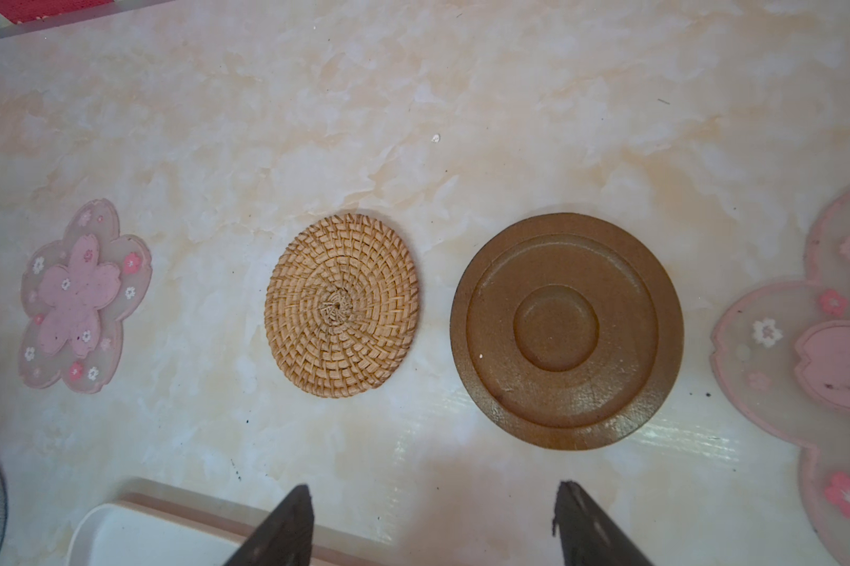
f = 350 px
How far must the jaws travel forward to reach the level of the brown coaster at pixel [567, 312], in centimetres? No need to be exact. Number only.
10
